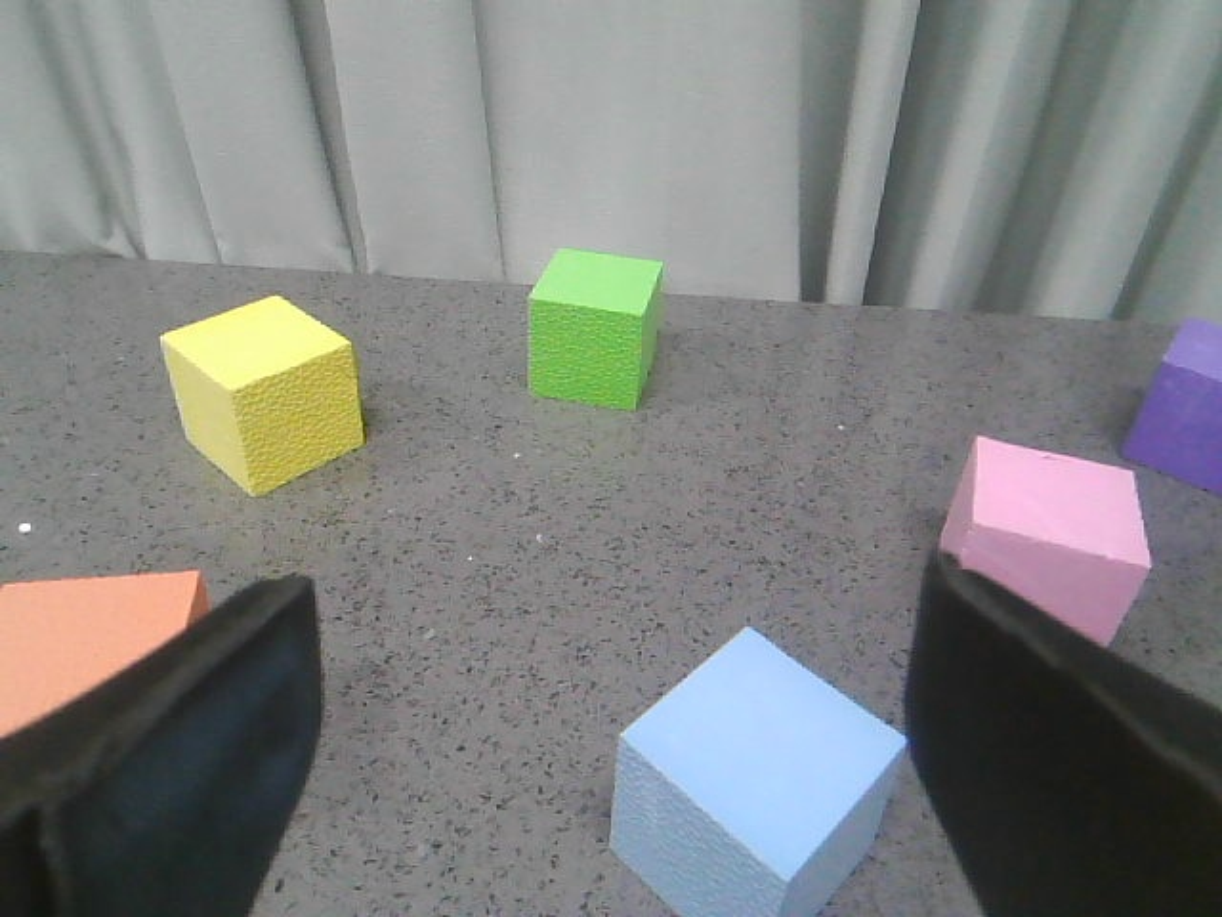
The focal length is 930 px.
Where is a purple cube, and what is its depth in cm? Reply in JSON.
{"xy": [1177, 430], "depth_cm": 46.9}
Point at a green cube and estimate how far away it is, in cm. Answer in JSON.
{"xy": [596, 304], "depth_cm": 47.5}
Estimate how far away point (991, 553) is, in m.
0.358
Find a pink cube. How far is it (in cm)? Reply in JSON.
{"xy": [1045, 524], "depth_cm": 35.5}
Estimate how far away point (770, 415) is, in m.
0.509
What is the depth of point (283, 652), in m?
0.093
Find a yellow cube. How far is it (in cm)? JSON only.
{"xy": [260, 373], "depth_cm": 40.8}
